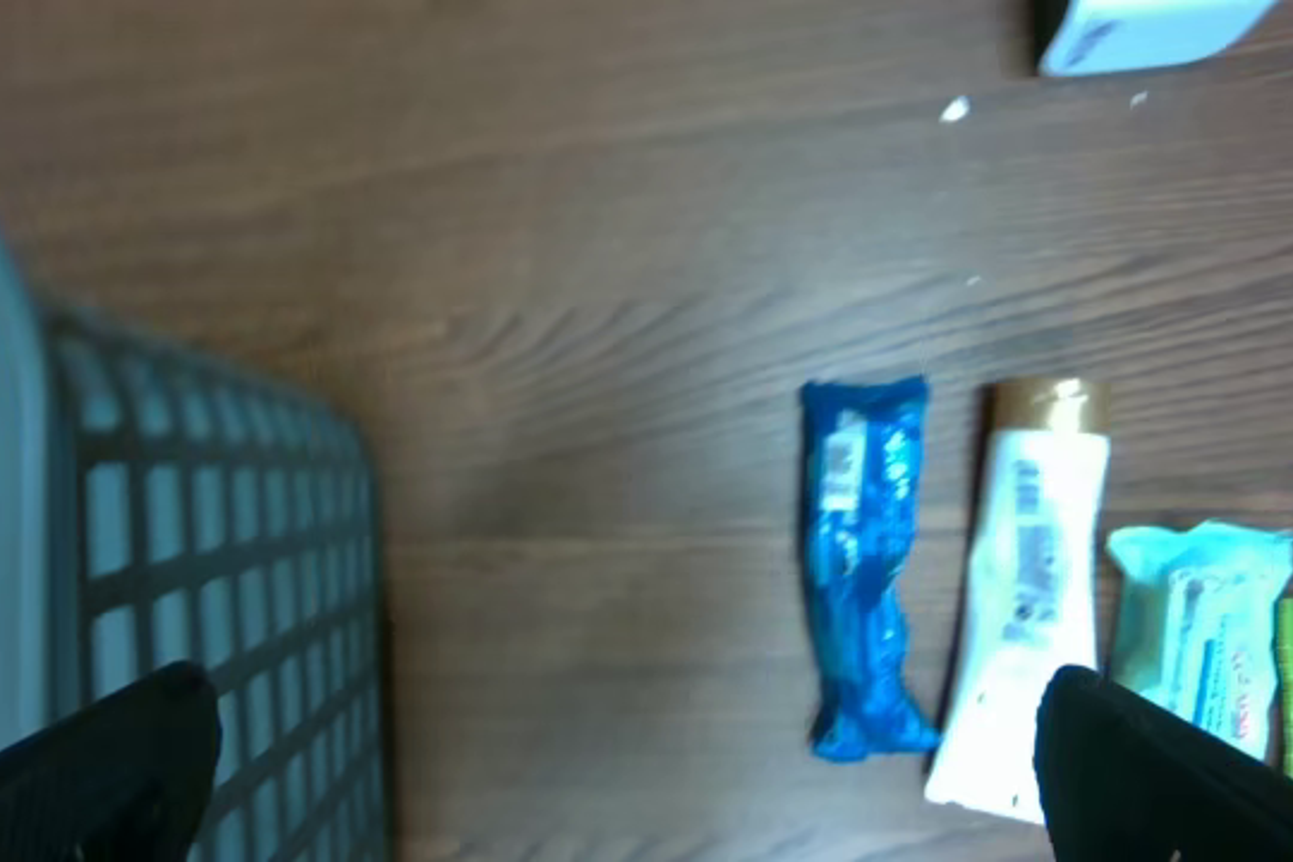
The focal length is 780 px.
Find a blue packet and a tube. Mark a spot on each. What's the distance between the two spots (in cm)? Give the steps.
Blue packet: at (860, 417), depth: about 37.8 cm
Tube: at (1030, 630), depth: about 35.6 cm
Difference in the image plane: about 12.2 cm
Depth difference = 37.8 - 35.6 = 2.2 cm
Straight-line distance = sqrt(difference in the image plane^2 + depth difference^2) = sqrt(12.2^2 + 2.2^2) = 12.4 cm
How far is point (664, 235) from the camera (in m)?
0.42
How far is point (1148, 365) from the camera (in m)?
0.39
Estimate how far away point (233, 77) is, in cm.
45.1
